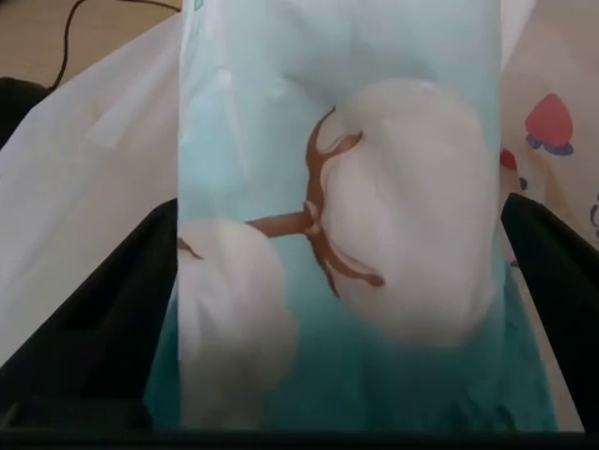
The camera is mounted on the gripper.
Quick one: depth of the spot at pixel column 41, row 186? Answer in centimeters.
It's 13.9 centimeters away.
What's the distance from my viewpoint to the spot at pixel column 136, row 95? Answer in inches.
6.8 inches from the camera.
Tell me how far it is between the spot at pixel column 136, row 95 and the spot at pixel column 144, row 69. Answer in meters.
Approximately 0.017 meters.
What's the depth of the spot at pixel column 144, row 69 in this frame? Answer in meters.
That's 0.181 meters.
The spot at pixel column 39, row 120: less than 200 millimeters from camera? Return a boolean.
True
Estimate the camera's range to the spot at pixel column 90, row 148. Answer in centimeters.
15.5 centimeters or so.
